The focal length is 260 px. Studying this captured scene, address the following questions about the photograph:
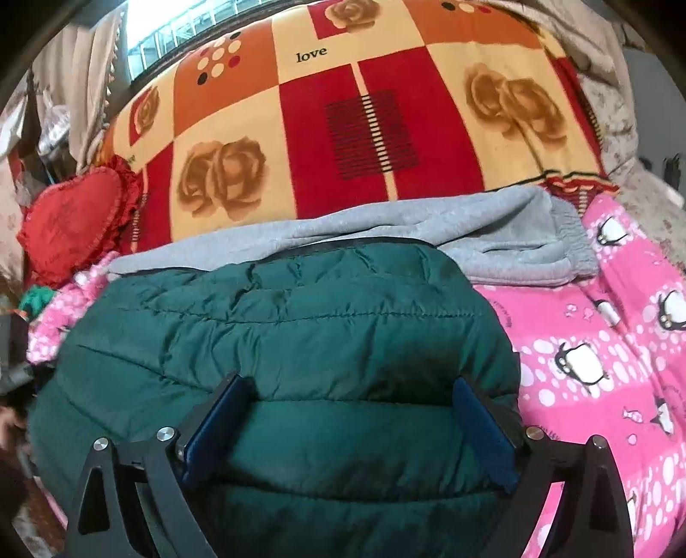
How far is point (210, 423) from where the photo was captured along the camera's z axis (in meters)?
0.079

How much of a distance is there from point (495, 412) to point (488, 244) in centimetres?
24.0

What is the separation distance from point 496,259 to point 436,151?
183 mm

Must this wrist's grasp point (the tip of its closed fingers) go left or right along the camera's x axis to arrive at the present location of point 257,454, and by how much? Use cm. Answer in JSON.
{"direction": "left", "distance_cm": 3.4}

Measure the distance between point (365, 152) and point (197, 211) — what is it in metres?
0.306

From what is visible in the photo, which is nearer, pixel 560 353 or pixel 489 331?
pixel 489 331

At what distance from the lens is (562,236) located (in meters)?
0.231

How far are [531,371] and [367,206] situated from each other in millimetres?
265

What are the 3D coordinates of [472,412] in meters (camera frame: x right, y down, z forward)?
(0.050, 0.042, 0.088)

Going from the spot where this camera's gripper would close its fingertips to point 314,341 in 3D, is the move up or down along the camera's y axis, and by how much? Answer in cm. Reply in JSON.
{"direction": "up", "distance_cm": 1.9}

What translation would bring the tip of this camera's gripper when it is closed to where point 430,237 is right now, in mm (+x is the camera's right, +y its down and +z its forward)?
(95, -111, 150)

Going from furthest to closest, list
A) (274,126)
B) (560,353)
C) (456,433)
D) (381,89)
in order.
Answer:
(274,126) → (381,89) → (560,353) → (456,433)

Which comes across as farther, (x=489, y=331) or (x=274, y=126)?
(x=274, y=126)

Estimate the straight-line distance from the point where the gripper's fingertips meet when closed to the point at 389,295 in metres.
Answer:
0.046

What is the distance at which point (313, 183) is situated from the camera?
359 millimetres

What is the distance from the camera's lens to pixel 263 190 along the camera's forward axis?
0.373 m

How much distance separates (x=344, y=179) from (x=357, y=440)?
1.143 feet

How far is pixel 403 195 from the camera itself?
1.116 ft

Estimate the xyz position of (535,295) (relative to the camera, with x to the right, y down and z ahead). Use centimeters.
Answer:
(19.8, -0.9, 22.4)

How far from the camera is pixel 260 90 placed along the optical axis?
13.20 inches

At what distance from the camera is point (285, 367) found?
0.373 ft

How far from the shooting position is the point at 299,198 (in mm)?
367

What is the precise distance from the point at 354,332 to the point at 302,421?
4.5 cm

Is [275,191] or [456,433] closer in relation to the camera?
[456,433]

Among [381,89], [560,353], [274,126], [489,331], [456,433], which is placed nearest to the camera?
[456,433]

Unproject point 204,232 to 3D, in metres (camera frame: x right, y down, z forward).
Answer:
(-0.245, -0.124, 0.404)

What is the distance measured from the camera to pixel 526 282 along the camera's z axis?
0.762 ft
